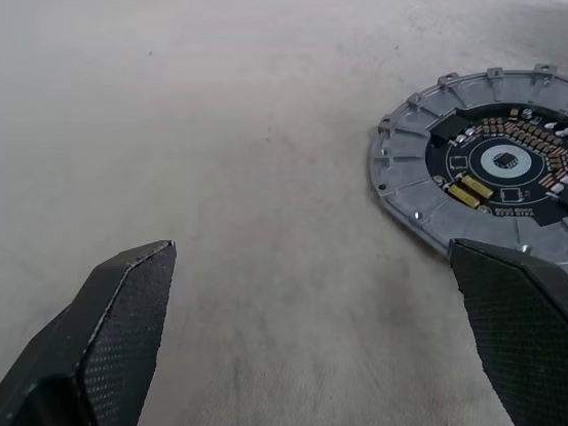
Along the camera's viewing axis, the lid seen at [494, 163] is 13 centimeters out.
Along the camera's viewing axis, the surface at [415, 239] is 12 centimeters out.
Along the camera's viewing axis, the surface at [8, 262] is 11 centimeters out.
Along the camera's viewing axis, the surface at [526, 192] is 12 centimeters out.
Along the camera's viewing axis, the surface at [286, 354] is 10 centimeters out.
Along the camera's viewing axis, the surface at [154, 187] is 13 centimeters out.
